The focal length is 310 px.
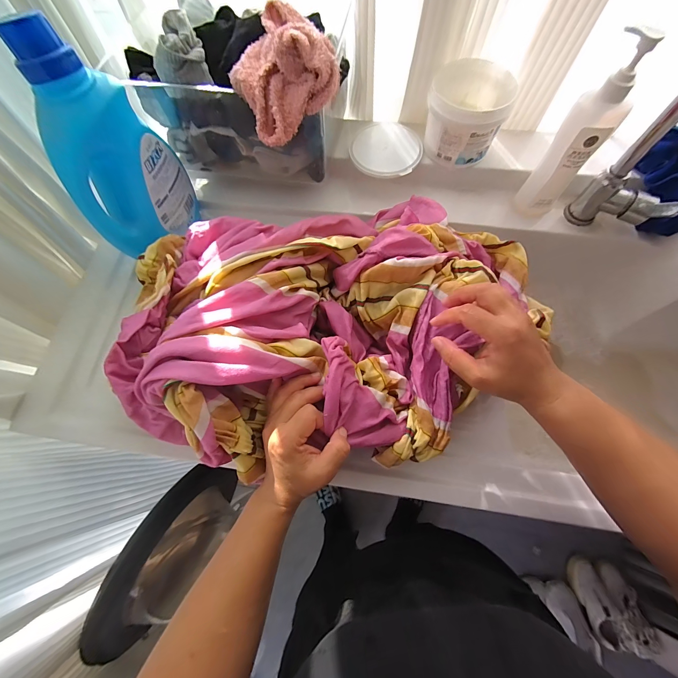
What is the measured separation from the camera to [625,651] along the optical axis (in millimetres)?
951

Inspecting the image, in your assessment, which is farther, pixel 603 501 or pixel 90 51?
pixel 90 51

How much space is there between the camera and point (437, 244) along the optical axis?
408mm

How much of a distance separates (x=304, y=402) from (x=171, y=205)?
39.4 cm

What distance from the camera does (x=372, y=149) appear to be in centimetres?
54.9

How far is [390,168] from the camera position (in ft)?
1.736

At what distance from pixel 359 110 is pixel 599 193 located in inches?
16.86

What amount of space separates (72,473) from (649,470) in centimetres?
79.3

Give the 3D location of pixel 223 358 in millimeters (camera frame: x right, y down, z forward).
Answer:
(-107, 18, 286)

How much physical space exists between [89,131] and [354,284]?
0.363m

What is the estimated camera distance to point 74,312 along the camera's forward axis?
51.0 centimetres

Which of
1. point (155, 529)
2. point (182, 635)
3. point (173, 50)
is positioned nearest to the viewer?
point (182, 635)

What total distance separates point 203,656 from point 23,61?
22.79 inches

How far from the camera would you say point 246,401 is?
33.9 cm

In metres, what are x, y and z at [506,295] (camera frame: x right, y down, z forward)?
(0.159, -0.041, 0.292)

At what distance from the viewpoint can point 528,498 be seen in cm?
38.2

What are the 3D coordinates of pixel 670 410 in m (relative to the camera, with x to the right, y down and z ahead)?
(0.577, 0.125, 0.536)

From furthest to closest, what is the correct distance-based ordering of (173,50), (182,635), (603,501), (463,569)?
(173,50) → (463,569) → (603,501) → (182,635)

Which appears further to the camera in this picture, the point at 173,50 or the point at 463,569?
the point at 173,50

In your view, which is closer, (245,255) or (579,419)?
(579,419)

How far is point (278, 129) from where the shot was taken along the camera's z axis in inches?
14.92

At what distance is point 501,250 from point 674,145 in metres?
0.306

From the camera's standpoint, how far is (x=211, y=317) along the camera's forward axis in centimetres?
30.9
